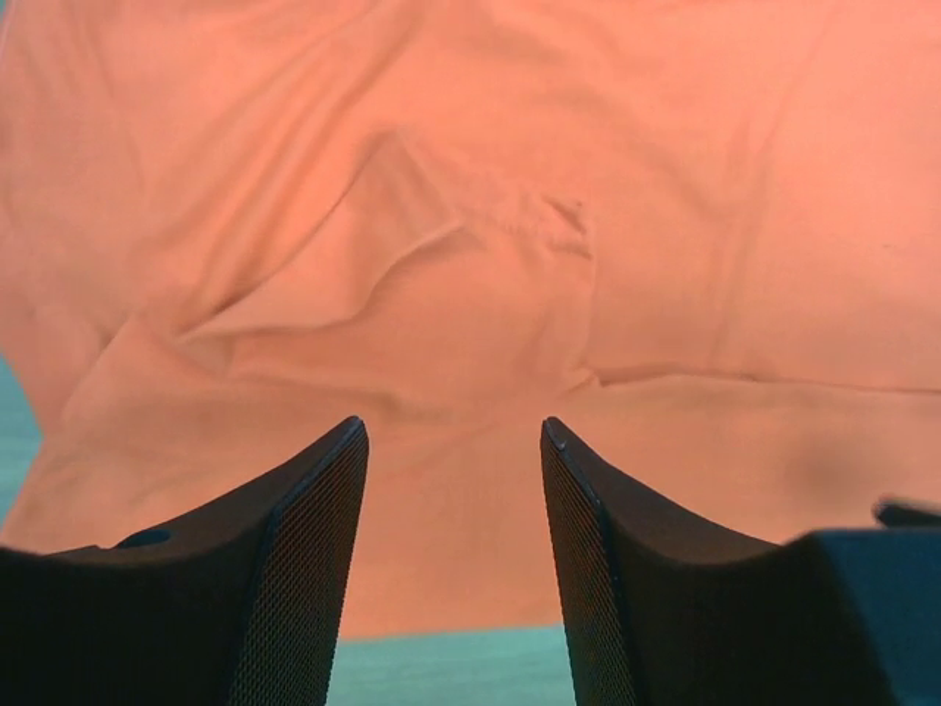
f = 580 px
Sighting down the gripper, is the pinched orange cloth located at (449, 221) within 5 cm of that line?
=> yes
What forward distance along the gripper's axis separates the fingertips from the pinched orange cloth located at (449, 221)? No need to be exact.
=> 5 in in the pointing direction.
